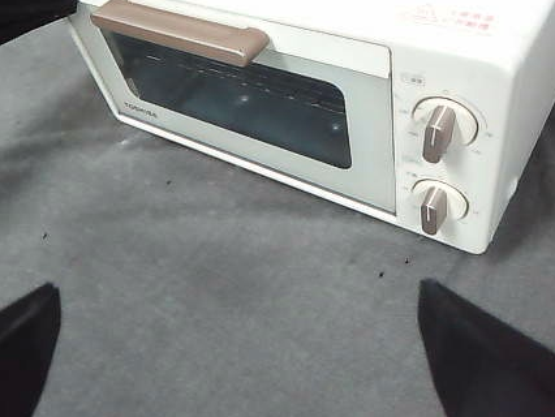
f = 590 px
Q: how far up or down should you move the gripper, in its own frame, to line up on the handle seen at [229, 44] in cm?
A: up 0.7 centimetres
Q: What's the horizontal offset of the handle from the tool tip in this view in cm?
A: left 0.6 centimetres
